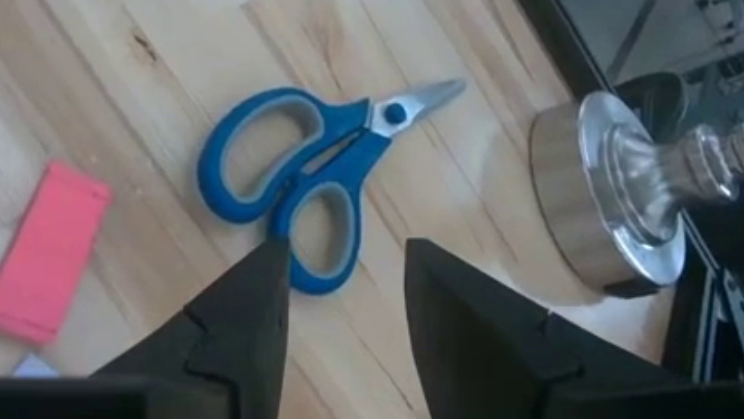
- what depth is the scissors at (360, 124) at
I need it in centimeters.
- about 25.3 cm
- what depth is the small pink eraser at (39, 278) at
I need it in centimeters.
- about 15.6 cm
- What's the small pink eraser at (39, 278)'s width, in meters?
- about 0.020 m
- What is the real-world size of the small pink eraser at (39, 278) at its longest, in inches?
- about 1.9 in
